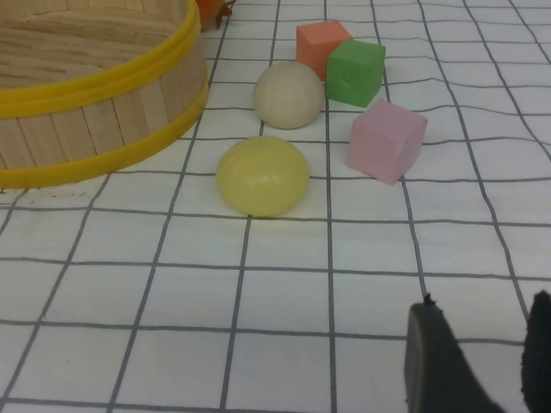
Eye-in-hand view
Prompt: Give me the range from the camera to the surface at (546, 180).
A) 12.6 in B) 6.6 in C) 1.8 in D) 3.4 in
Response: A)

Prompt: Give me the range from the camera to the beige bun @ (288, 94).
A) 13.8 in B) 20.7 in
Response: A)

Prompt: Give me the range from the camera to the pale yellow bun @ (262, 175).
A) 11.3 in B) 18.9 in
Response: A)

